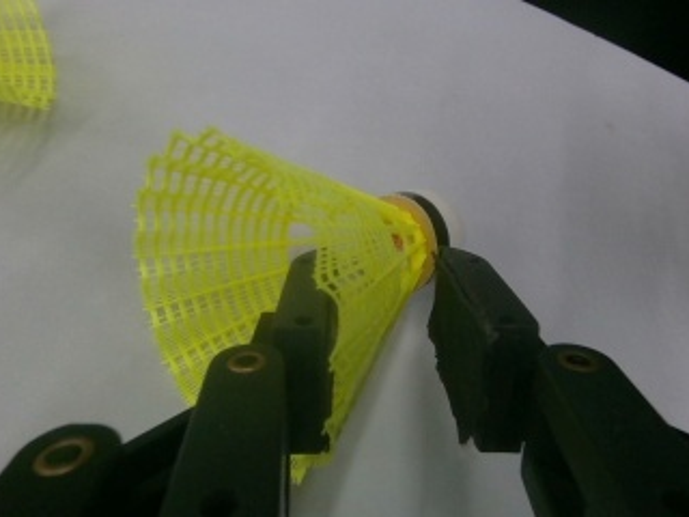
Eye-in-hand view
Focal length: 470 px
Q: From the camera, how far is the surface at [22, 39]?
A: About 15 centimeters from the camera.
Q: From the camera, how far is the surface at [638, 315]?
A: About 16 centimeters from the camera.
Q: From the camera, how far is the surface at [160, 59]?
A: About 17 centimeters from the camera.
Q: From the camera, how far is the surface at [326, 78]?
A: About 18 centimeters from the camera.
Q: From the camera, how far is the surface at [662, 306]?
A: About 16 centimeters from the camera.
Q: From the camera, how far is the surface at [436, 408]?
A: About 12 centimeters from the camera.
